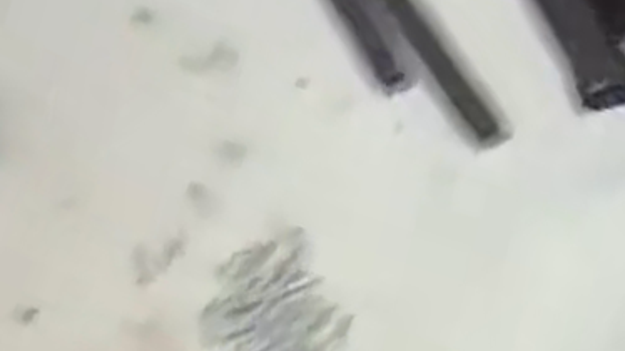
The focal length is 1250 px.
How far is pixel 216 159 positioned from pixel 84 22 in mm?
81

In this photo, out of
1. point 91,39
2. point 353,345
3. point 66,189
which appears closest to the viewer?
point 353,345

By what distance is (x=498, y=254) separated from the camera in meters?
0.394

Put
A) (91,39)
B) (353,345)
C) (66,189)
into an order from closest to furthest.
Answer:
(353,345) < (66,189) < (91,39)

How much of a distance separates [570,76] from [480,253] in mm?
90

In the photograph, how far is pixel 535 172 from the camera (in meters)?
0.415

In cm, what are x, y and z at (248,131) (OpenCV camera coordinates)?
(-2.1, -1.5, 42.3)

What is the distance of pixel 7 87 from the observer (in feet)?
1.428

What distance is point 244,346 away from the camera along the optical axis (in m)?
0.373

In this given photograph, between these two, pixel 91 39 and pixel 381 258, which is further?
pixel 91 39

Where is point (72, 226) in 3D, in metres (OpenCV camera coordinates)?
(-0.075, 0.016, 0.403)

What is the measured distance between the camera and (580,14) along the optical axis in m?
0.463

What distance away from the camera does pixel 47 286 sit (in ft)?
1.278

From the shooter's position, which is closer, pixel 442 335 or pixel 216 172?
pixel 442 335

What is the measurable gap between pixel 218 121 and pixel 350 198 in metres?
0.055

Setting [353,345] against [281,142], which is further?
[281,142]

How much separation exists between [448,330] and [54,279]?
0.399 ft

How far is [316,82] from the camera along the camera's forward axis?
17.05 inches

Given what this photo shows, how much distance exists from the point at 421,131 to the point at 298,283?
0.075 meters

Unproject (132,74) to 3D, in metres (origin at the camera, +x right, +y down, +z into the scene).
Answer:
(-0.062, -0.035, 0.442)

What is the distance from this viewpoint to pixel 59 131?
1.394ft

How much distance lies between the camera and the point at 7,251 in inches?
15.66

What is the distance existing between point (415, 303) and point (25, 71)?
161 millimetres
